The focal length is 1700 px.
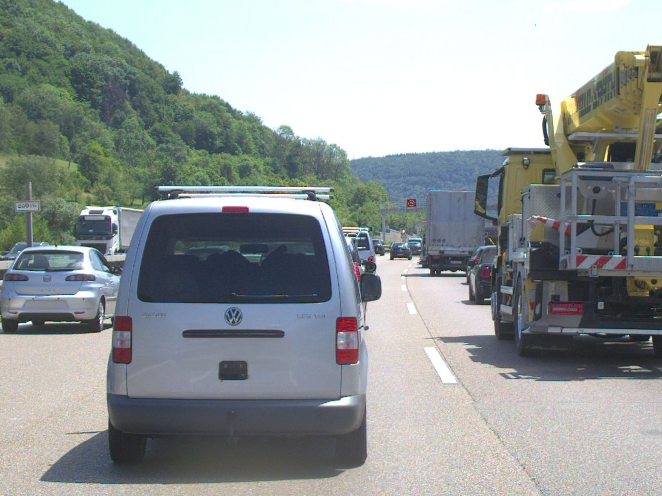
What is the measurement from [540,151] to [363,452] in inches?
638

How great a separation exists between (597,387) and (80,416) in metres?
5.89

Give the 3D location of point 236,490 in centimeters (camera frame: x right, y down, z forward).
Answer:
(-58, 149, 1050)

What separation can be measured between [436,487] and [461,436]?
285 centimetres

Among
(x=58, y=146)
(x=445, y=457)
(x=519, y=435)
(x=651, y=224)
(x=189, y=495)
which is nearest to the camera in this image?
(x=189, y=495)

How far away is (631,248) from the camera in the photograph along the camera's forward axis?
2155 cm

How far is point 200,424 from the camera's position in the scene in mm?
10466

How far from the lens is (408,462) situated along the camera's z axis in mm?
11720

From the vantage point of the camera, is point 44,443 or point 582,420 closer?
point 44,443

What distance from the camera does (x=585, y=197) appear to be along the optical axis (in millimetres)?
21272

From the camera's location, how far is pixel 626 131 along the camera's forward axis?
2109 cm

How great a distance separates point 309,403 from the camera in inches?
416

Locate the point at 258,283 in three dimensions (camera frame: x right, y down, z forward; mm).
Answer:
(-462, 222, 10777)

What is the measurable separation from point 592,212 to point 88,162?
24.6 meters

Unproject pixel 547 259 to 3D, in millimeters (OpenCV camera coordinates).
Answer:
(2646, 139, 20707)

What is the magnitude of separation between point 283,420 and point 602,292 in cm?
1110

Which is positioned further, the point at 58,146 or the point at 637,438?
the point at 58,146

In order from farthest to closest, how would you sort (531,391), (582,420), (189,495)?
(531,391), (582,420), (189,495)

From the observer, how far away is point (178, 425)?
10.5 metres

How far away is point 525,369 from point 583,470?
346 inches

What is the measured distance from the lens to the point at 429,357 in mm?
22078

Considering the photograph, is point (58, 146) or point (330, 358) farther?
point (58, 146)

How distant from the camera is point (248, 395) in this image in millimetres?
10547
